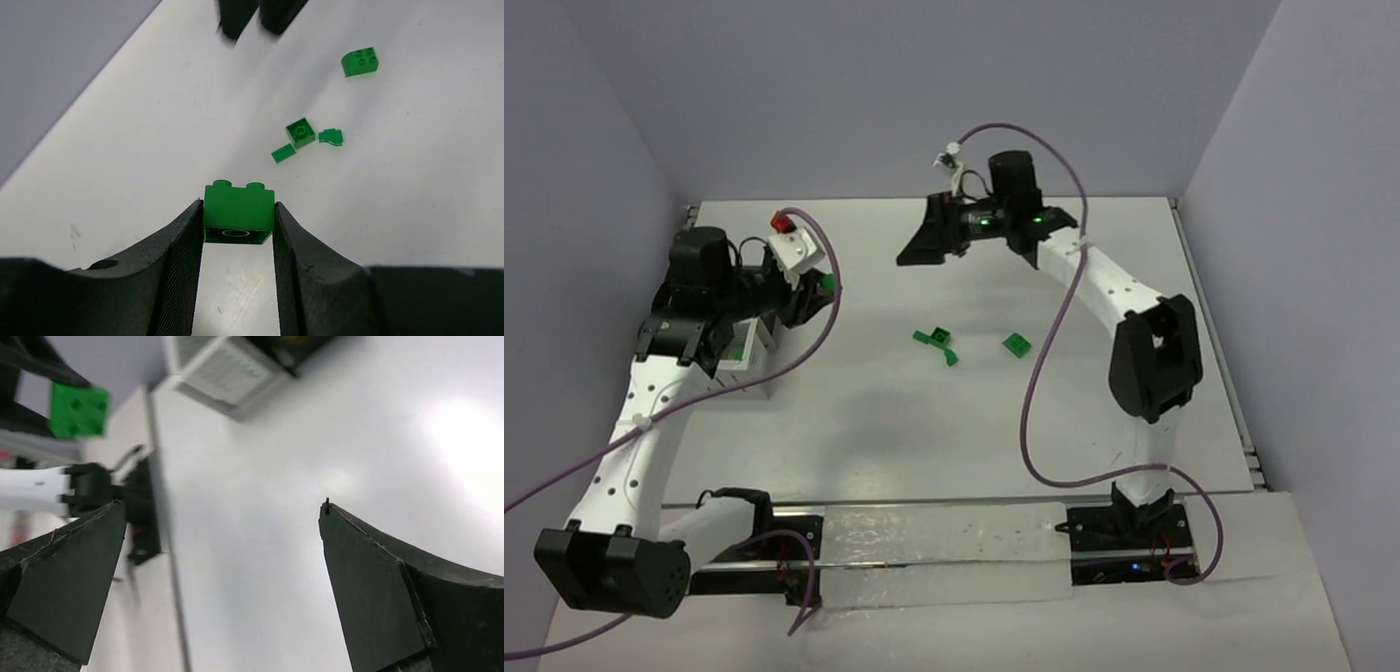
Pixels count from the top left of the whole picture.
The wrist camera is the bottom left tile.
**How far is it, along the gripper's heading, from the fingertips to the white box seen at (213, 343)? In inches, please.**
11.9 in

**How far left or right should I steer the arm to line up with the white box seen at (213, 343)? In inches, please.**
0.8 in to the left

